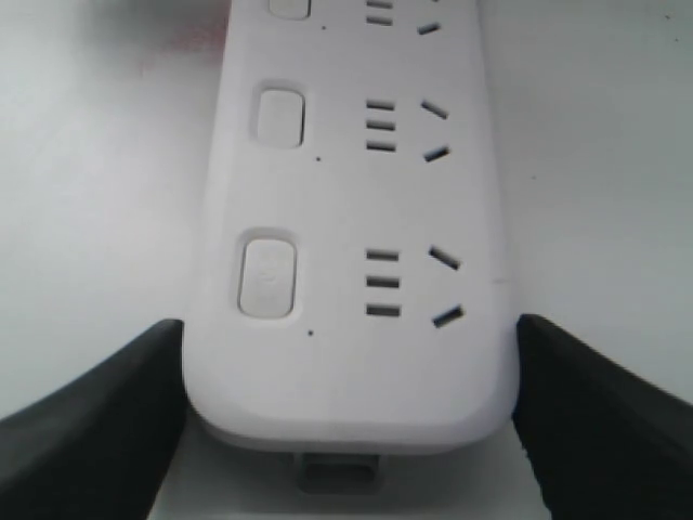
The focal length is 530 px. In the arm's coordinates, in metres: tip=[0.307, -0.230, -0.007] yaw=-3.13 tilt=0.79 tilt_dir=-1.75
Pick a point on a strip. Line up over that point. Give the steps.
Strip: pixel (347, 217)
Spot straight below the gripper: (352, 378)
Gap right in the image ≈ -0.005 m
Gap up in the image ≈ 0.030 m
Image right, in the arm's axes = (cos(yaw), sin(yaw)) = (cos(-3.13), sin(-3.13)) = (-1.000, -0.012)
Image up, in the arm's axes = (-sin(yaw), cos(yaw)) = (0.012, -1.000)
Move = gap right × image right + gap up × image up = -0.005 × (-1.000, -0.012) + 0.030 × (0.012, -1.000) = (0.005, -0.030) m
Goal = tip + move = (0.307, -0.230) + (0.005, -0.030) = (0.312, -0.260) m
Distance to move = √(0.005² + (-0.030)²) = 0.030 m
Lined up before the move (within 0.02 m)? 0.030 ≥ 0.02, so no
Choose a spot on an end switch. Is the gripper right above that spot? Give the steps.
End switch: pixel (267, 276)
Spot straight below the gripper: (352, 378)
Gap right in the image ≈ -0.021 m
Gap up in the image ≈ 0.015 m
Image right, in the arm's axes = (cos(yaw), sin(yaw)) = (cos(-3.13), sin(-3.13)) = (-1.000, -0.012)
Image up, in the arm's axes = (-sin(yaw), cos(yaw)) = (0.012, -1.000)
Move = gap right × image right + gap up × image up = -0.021 × (-1.000, -0.012) + 0.015 × (0.012, -1.000) = (0.021, -0.015) m
Goal = tip + move = (0.307, -0.230) + (0.021, -0.015) = (0.328, -0.245) m
Distance to move = √(0.021² + (-0.015)²) = 0.026 m
Lined up (within 0.02 m)? 0.026 ≥ 0.02, so no
